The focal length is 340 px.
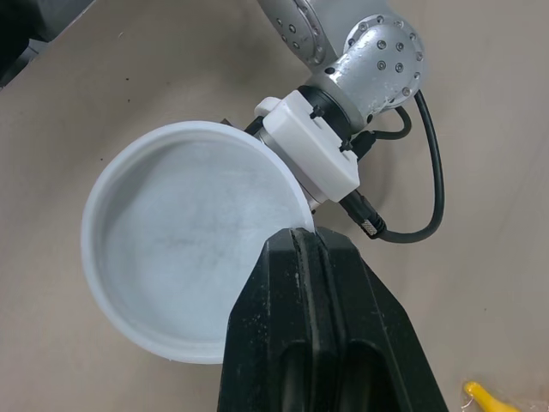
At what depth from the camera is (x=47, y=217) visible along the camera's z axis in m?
0.21

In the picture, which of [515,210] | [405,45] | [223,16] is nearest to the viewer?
[405,45]

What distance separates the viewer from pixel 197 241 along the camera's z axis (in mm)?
109

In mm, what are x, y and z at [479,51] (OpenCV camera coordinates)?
(193, -149, 315)

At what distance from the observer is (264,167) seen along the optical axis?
0.336 feet

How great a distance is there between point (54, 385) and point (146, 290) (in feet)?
0.53

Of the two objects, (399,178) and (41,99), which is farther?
(399,178)

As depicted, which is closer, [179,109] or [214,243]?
[214,243]

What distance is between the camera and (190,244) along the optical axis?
10.9cm

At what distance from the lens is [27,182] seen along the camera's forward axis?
20.4 cm

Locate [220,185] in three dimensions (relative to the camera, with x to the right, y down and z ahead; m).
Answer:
(-0.018, -0.007, 0.106)

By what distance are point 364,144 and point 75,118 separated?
0.18 meters

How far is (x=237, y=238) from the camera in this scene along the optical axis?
11.0cm

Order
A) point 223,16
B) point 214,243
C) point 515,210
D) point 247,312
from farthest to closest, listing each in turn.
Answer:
point 515,210, point 223,16, point 214,243, point 247,312

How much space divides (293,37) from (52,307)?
221 mm

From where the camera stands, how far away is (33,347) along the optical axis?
201 millimetres

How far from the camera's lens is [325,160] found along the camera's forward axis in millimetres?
139

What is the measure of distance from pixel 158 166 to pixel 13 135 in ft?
0.55

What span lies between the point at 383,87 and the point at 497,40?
0.754 ft

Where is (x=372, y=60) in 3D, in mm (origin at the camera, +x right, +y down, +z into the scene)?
(53, -81, 184)

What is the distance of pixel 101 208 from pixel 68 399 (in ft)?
0.59

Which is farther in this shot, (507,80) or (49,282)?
(507,80)

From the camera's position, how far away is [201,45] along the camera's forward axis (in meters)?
0.24
